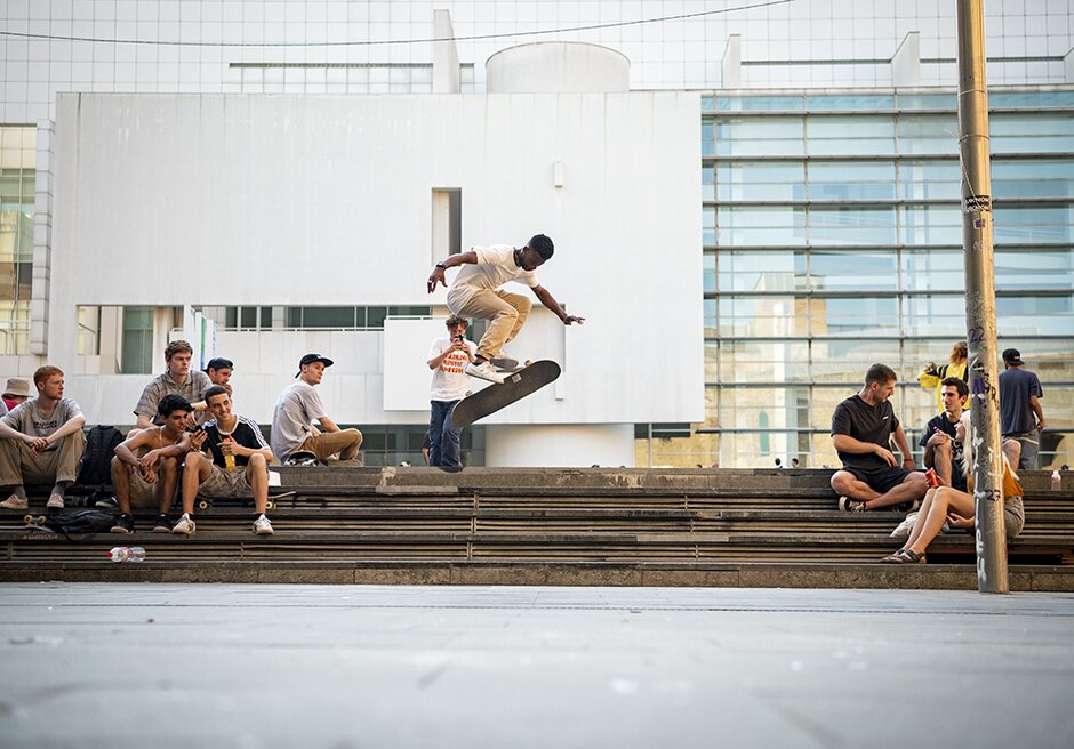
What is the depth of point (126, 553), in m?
8.14
